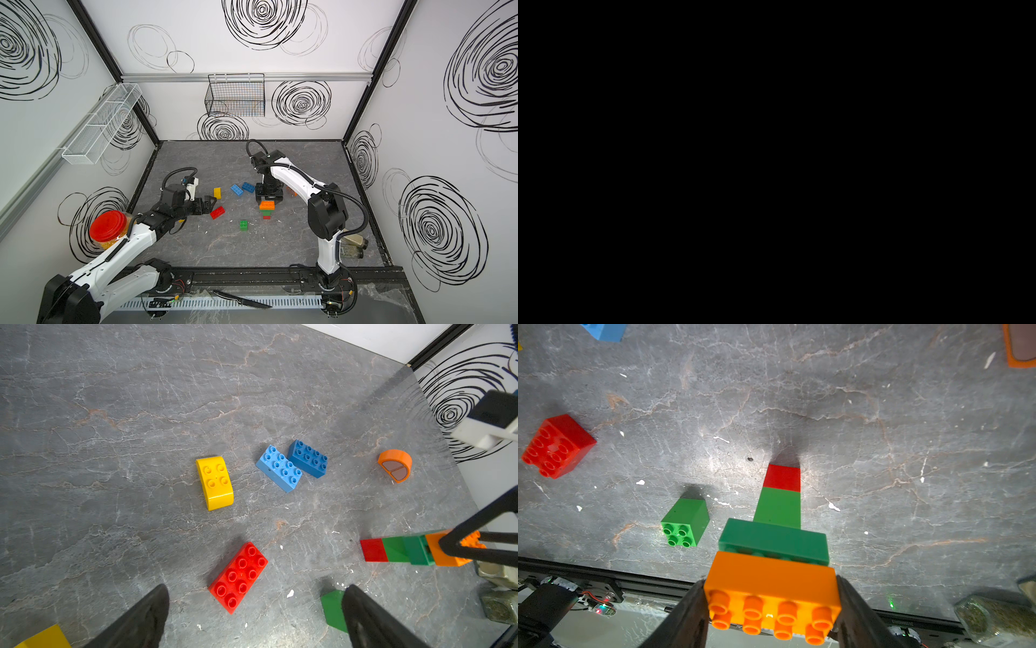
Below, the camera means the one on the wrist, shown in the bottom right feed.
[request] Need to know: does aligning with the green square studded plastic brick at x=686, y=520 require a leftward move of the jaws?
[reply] Yes.
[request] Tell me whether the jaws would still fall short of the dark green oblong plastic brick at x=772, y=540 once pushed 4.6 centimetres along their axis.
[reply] No.
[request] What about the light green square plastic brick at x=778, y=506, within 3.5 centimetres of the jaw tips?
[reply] No.
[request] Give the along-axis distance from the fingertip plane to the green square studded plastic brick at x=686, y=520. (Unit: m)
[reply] 0.089 metres along the approach axis.
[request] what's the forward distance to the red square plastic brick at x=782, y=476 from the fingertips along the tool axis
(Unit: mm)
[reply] 88 millimetres.
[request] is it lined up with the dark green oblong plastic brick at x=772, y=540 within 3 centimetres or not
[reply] Yes.
